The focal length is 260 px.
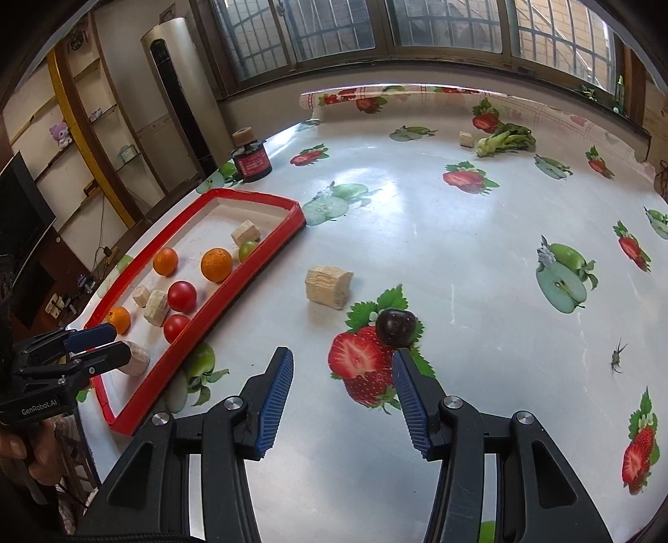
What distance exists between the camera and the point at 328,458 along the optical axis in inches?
5.24

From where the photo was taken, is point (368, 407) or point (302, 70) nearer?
point (368, 407)

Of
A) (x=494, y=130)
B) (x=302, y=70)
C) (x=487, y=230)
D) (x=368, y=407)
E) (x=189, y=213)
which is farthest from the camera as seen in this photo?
(x=302, y=70)

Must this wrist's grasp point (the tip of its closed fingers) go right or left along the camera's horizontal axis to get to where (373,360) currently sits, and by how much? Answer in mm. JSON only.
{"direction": "right", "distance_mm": 21}

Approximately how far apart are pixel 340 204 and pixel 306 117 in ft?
4.89

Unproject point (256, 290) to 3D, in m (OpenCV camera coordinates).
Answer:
(-0.079, 0.003, 0.231)

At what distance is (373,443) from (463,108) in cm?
57.6

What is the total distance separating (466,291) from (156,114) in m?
2.42

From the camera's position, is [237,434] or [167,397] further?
[167,397]

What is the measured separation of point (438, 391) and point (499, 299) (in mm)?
130

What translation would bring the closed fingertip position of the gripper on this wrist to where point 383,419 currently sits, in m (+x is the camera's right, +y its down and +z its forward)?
(0.026, 0.046, 0.014)

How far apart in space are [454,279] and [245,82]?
2175mm

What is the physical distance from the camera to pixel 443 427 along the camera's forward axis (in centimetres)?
7.0

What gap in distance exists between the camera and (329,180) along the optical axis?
0.33m

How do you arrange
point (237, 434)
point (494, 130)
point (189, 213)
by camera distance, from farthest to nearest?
point (494, 130) → point (189, 213) → point (237, 434)

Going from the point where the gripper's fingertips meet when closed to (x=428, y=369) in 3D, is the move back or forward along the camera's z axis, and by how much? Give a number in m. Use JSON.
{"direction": "forward", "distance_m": 0.028}

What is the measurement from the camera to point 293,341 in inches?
7.51

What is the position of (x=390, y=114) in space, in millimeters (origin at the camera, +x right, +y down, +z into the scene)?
(108, -379, 462)

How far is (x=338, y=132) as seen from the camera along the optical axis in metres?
0.47

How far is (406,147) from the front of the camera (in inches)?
14.29

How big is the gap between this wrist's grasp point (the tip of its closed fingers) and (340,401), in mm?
46

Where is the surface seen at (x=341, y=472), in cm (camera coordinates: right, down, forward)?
(0.1, 11.2, 12.6)

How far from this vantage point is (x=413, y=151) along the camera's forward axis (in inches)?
13.77

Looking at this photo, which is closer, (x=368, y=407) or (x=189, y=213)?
(x=368, y=407)

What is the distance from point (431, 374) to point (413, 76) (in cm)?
132.3

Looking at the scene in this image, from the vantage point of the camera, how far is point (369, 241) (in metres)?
0.24

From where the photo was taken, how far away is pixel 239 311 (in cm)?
21.9
